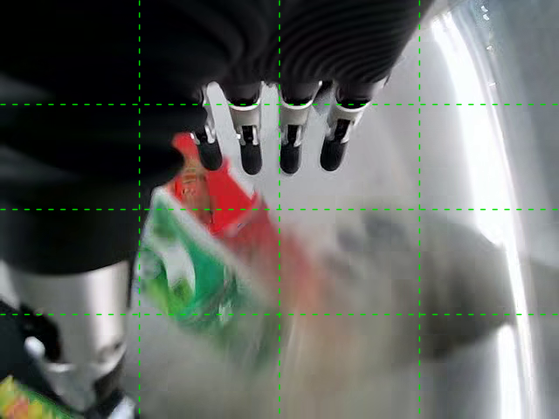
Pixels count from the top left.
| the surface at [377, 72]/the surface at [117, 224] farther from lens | the surface at [377, 72] |
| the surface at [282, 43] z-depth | 6.5 cm |
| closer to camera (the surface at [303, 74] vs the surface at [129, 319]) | the surface at [303, 74] |
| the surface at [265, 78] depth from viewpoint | 8.0 cm |
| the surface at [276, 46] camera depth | 6.6 cm |
